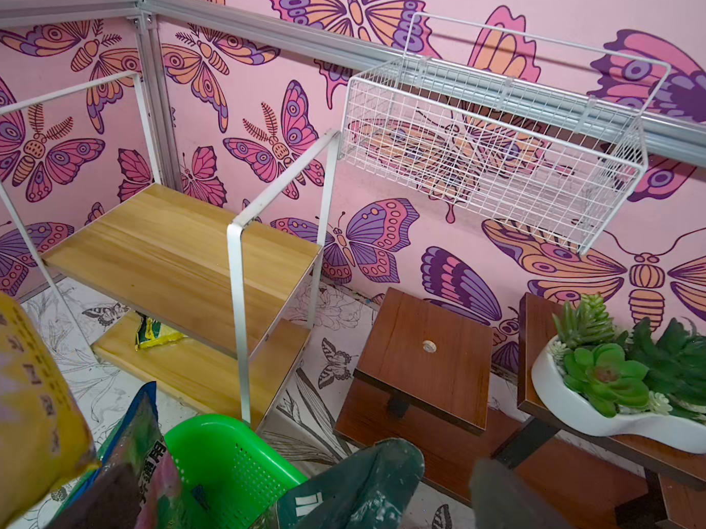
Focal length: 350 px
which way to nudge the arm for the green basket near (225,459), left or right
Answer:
Left.
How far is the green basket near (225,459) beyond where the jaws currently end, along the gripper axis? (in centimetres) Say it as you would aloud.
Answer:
Twenty-three centimetres.
